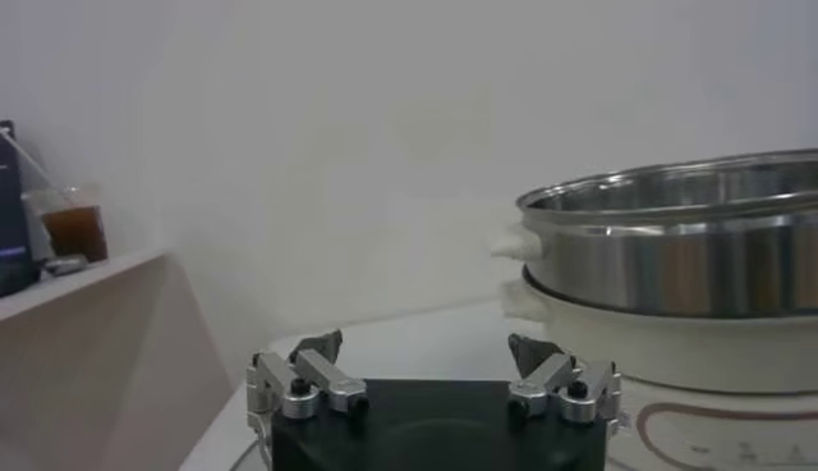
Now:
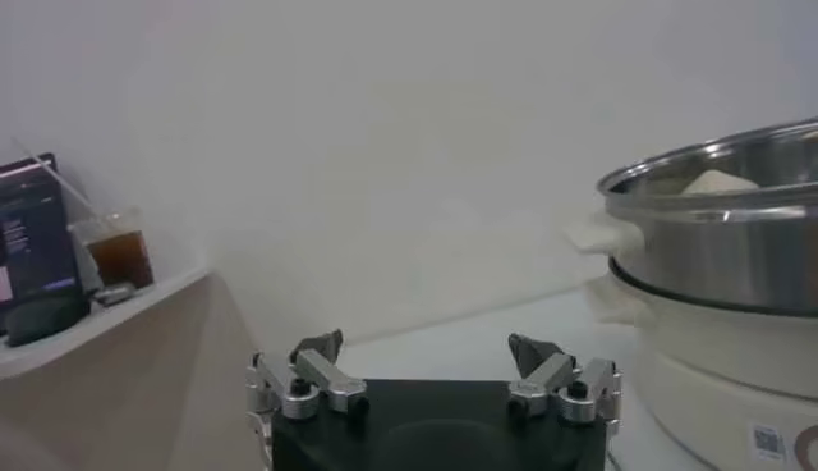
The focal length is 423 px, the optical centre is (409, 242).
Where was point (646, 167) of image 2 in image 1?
[561, 189]
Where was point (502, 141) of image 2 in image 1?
[456, 153]
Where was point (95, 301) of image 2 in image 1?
[45, 270]
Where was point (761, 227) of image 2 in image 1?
[634, 241]
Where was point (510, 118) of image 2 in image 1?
[465, 132]
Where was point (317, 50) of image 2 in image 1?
[290, 50]
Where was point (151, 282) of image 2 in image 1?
[105, 257]
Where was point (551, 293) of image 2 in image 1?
[491, 298]
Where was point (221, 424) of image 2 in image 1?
[165, 403]
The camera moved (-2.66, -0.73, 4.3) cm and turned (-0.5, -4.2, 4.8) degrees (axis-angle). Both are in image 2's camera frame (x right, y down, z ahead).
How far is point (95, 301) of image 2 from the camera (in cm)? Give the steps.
Match in image 1: (45, 270)
Lens distortion: small
Without the rotation = (45, 270) rotated by (0.5, 4.2, -4.8) degrees = (99, 292)
Shift in y = 292 - 301 = -9 px, too small to triangulate
Estimated depth ~ 57.2 cm
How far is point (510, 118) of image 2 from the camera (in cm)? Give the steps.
Match in image 1: (465, 132)
Lens distortion: small
Without the rotation = (465, 132) rotated by (0.5, 4.2, -4.8) degrees = (487, 121)
Shift in x = 487 - 510 = -23 px
Pixels from centre = 487 - 409 = 78 px
Depth = (focal length * move right - pixels from centre * move ahead) / shift = (423 * (-2.66) - 78 * 4.3) / (-23) = (-1125.18 - 335.4) / (-23) = -1460.58 / (-23) = 63.5 cm
